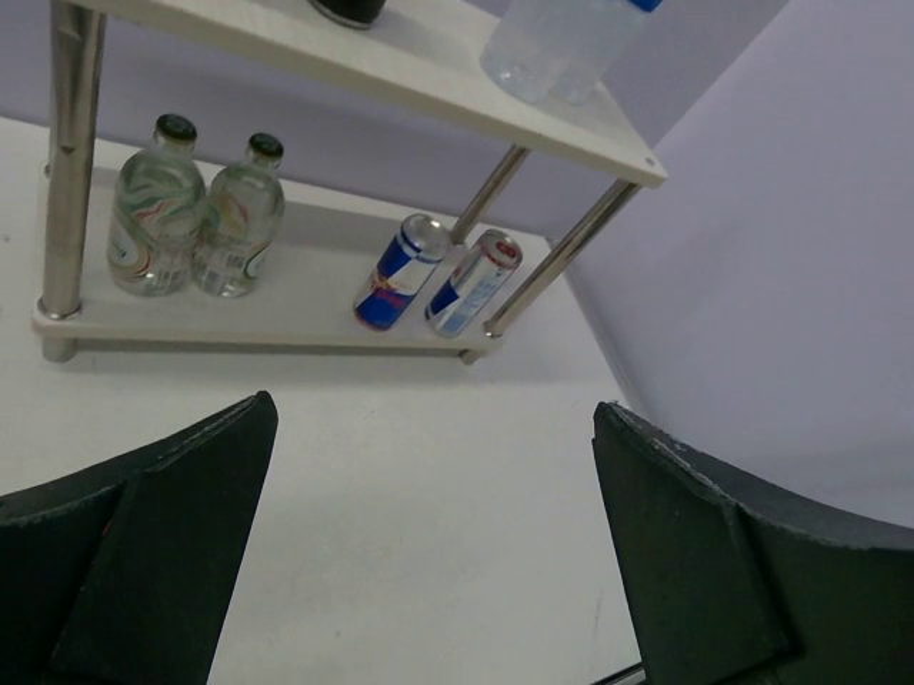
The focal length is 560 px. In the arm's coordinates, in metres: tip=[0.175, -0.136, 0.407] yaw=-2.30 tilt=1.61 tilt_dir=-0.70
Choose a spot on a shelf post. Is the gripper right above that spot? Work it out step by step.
Shelf post: pixel (77, 29)
Where the gripper would land: (158, 678)
Offset right in the picture ~ -0.176 m
Offset up in the picture ~ 0.227 m
Picture right, in the arm's axes = (cos(yaw), sin(yaw)) = (cos(-2.30), sin(-2.30)) = (-0.666, -0.746)
Picture up, in the arm's axes = (-sin(yaw), cos(yaw)) = (0.746, -0.666)
Move = offset right * picture right + offset up * picture up = -0.176 * (-0.666, -0.746) + 0.227 * (0.746, -0.666) = (0.287, -0.020) m
Target = tip + move = (0.175, -0.136) + (0.287, -0.020) = (0.462, -0.156) m
Distance to move = sqrt(0.287**2 + (-0.020)**2) = 0.288 m
Lined up (within 0.02 m)? 0.288 >= 0.02, so no
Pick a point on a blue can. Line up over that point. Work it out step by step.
Blue can: pixel (420, 243)
Where the gripper would land: (158, 678)
Offset right in the picture ~ 0.082 m
Offset up in the picture ~ 0.344 m
Picture right, in the arm's axes = (cos(yaw), sin(yaw)) = (cos(-2.30), sin(-2.30)) = (-0.666, -0.746)
Picture up, in the arm's axes = (-sin(yaw), cos(yaw)) = (0.746, -0.666)
Move = offset right * picture right + offset up * picture up = 0.082 * (-0.666, -0.746) + 0.344 * (0.746, -0.666) = (0.202, -0.290) m
Target = tip + move = (0.175, -0.136) + (0.202, -0.290) = (0.377, -0.426) m
Distance to move = sqrt(0.202**2 + (-0.290)**2) = 0.353 m
Lined up before moving (within 0.02 m)? 0.353 >= 0.02, so no
